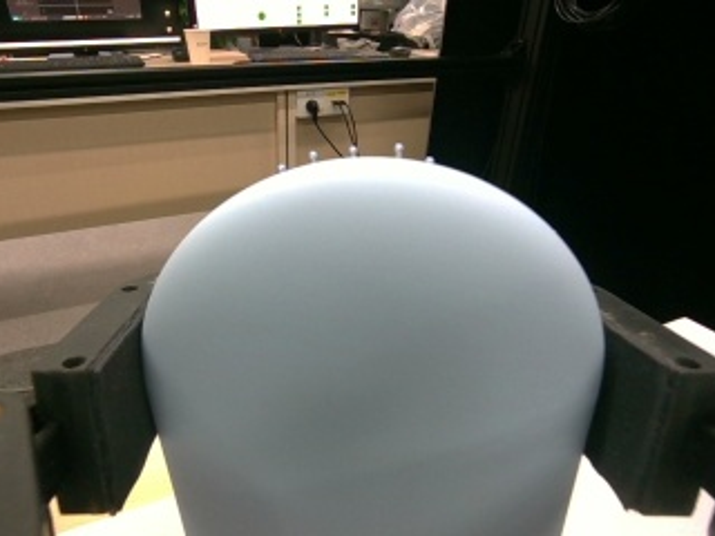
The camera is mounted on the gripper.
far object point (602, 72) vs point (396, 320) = point (602, 72)
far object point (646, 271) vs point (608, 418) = point (646, 271)
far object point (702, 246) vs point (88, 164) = point (88, 164)
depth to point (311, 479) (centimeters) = 7
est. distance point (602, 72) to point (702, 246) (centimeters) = 42
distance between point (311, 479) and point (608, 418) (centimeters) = 5
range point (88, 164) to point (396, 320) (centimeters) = 147
